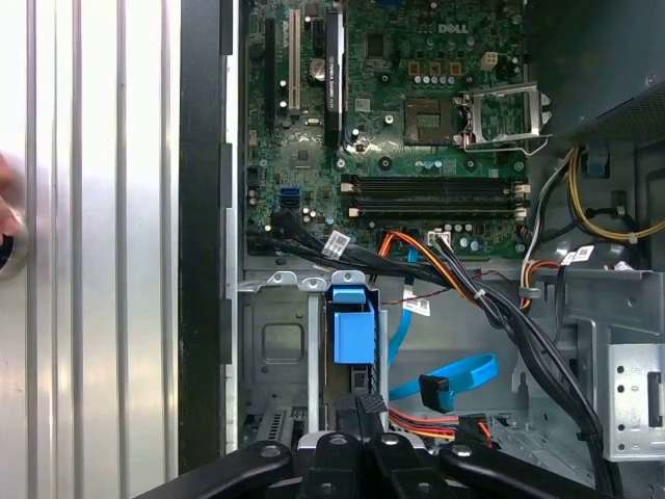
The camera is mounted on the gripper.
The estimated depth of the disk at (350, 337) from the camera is 213 millimeters.
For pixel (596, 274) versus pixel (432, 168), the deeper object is pixel (432, 168).
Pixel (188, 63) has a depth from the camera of 196 millimeters.
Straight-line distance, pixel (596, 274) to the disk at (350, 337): 171 millimeters.
